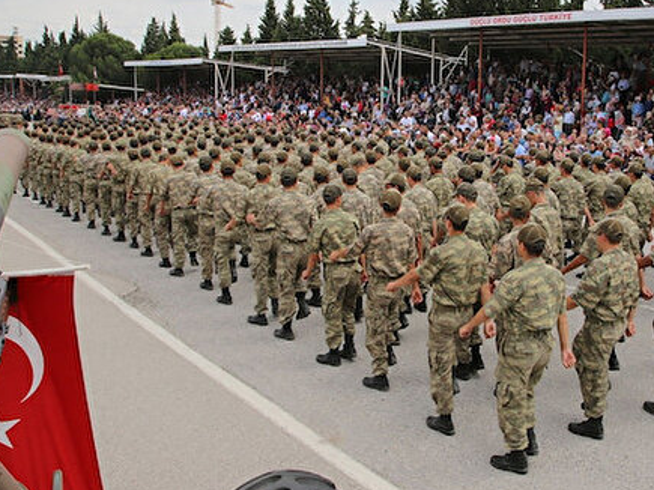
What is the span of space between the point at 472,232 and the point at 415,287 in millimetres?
1407

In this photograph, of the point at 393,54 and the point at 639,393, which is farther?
the point at 393,54

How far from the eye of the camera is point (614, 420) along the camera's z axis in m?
5.84

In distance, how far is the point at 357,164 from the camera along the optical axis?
10.4 meters

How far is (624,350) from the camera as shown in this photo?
748 cm

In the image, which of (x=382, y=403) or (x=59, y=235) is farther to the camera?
(x=59, y=235)

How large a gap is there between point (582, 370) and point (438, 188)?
17.2ft

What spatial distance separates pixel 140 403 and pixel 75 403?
289 cm

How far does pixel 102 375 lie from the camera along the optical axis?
22.1 feet

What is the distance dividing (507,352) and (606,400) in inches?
63.8

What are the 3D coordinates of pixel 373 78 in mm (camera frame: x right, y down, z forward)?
(2346, -8295, 35242)

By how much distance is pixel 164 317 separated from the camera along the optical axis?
8682mm

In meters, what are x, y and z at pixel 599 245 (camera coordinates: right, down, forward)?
(2.23, 0.01, 5.63)

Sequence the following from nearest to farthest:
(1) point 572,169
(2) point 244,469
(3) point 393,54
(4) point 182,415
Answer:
(2) point 244,469 < (4) point 182,415 < (1) point 572,169 < (3) point 393,54

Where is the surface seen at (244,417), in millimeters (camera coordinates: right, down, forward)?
(-666, 1403, 5860)

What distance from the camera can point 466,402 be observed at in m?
6.28

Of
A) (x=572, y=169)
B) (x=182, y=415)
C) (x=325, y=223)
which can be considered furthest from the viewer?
(x=572, y=169)

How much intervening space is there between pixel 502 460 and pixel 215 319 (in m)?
4.51

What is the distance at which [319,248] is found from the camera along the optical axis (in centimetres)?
718

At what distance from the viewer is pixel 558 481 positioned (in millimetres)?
4840

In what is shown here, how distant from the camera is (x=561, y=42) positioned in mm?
23499

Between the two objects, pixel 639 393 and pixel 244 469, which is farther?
pixel 639 393

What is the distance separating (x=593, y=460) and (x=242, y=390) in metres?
3.04
